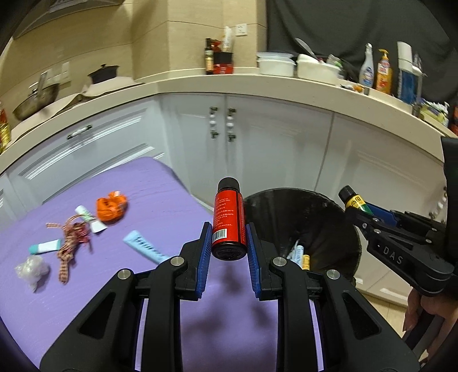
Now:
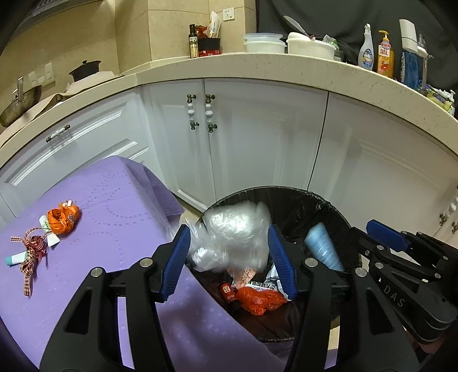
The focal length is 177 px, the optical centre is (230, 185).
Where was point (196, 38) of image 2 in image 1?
[212, 51]
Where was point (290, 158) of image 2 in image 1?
[299, 166]
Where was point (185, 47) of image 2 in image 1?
[200, 59]
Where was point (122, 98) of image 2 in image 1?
[142, 104]
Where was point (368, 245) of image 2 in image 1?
[365, 219]
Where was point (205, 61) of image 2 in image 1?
[227, 78]
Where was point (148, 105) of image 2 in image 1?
[167, 113]
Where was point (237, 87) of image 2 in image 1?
[257, 103]
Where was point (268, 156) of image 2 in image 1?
[280, 164]
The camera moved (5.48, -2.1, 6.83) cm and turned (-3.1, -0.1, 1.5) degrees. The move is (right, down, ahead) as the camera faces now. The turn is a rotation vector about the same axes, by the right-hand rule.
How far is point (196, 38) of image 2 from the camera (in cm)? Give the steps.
Match in image 1: (212, 51)
Lens distortion: too large to triangulate
Depth by eye ≈ 68.7 cm
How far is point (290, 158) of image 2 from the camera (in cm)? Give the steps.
Match in image 1: (299, 166)
Lens distortion: too large to triangulate
Depth by eye ≈ 43.2 cm
